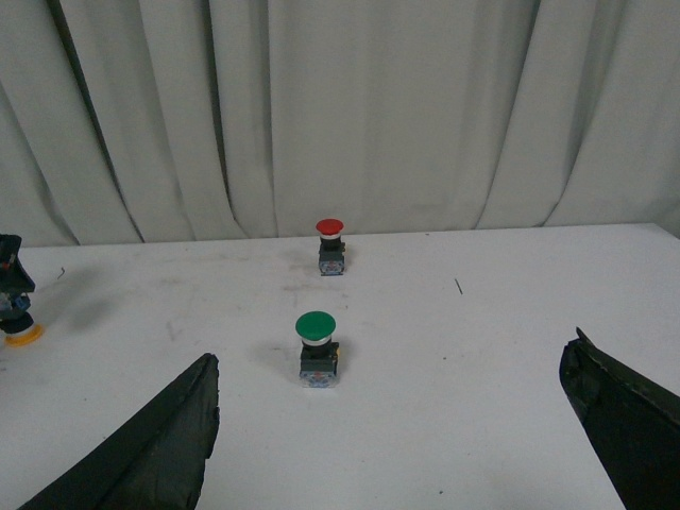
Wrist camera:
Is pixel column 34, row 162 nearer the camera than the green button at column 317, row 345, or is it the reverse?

green button at column 317, row 345

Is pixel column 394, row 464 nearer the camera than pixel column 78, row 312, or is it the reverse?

pixel column 394, row 464

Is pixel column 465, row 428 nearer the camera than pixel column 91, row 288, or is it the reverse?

pixel column 465, row 428

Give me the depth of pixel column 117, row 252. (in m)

0.693

